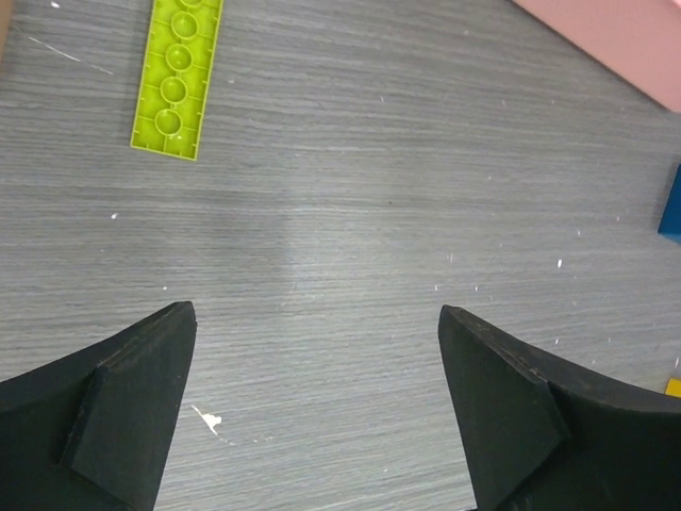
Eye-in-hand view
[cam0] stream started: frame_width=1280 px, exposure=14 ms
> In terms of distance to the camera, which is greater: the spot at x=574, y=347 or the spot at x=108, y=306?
Looks like the spot at x=574, y=347.
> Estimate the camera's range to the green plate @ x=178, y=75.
About 9.0 inches.
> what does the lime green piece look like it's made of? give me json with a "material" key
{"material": "plastic"}
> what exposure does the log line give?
the exposure is 14 ms.
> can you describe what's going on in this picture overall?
two dark gripper fingers reach in from the bottom corners over a worn tabletop, with nothing held between them. a bright strip with a row of rings lies near the top left, and bits of pink, blue and yellow things peek in along the right side. most of the middle is empty.
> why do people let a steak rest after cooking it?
so it keeps more of its juices
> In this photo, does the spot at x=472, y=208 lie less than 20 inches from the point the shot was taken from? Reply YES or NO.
YES
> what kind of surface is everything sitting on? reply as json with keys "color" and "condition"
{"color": "gray", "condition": "streaky, with scratches and chipped white spots"}
